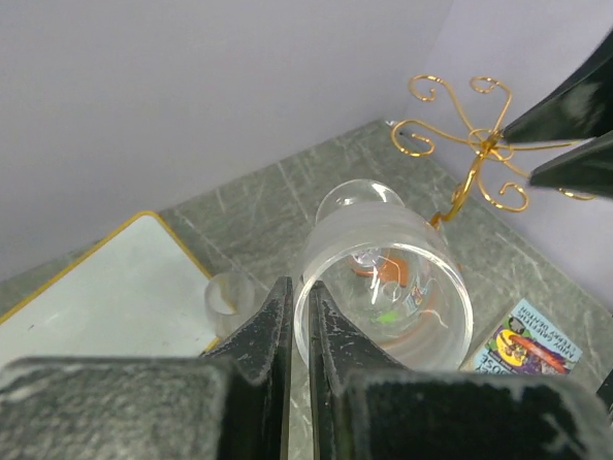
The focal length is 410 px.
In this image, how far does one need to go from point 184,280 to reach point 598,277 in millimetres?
799

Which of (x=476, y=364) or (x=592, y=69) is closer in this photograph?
(x=592, y=69)

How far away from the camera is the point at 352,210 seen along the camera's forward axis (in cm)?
17.1

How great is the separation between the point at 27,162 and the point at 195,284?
10.45 inches

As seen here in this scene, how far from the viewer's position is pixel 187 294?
57.7 cm

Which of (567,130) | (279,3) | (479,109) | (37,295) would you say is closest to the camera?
(567,130)

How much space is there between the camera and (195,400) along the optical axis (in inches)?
1.25

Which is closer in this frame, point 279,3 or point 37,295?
point 37,295

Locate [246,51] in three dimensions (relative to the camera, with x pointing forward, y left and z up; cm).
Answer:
(60.1, 9.0, 26.6)

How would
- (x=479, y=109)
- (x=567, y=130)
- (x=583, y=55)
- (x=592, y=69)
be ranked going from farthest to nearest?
(x=479, y=109)
(x=583, y=55)
(x=567, y=130)
(x=592, y=69)

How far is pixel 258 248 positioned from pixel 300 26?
372mm

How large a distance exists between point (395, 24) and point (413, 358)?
76.1cm

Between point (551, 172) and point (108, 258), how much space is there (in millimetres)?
497

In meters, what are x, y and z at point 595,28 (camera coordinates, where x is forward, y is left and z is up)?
(0.651, -0.467, 0.325)

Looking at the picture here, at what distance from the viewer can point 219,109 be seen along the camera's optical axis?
651 millimetres

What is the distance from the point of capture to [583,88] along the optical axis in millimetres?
308

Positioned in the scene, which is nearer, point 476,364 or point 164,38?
point 164,38

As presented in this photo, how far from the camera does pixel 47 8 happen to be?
406 millimetres

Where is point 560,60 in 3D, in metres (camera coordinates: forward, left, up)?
(0.706, -0.446, 0.298)

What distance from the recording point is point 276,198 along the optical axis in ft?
2.635

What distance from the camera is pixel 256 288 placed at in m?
0.679

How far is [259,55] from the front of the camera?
624 mm

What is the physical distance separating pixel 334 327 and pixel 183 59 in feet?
1.781
